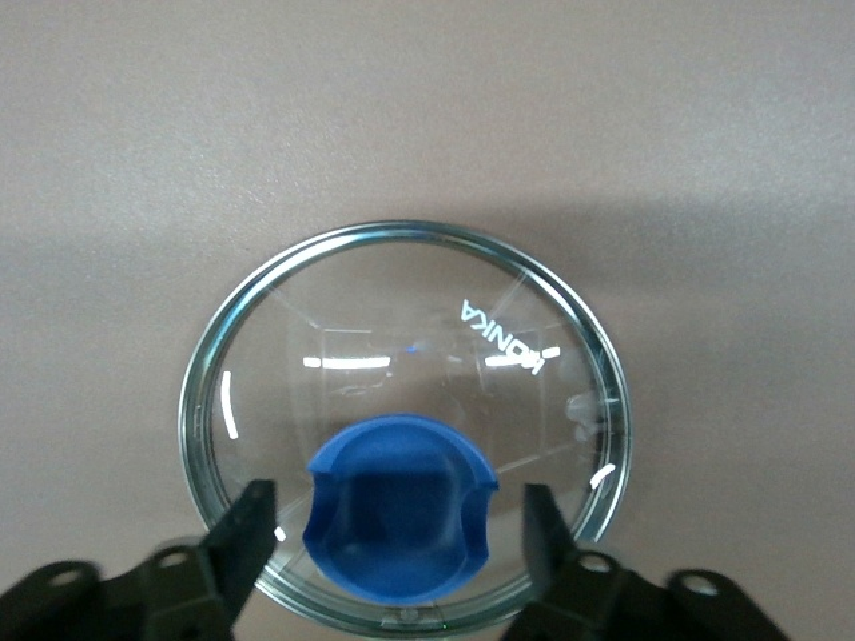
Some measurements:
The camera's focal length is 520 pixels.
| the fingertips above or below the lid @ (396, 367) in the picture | Below. |
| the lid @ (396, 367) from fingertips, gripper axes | Left by 0.003 metres, up by 0.044 metres, forward by 0.034 metres. |
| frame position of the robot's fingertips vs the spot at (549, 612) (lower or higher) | Higher. |
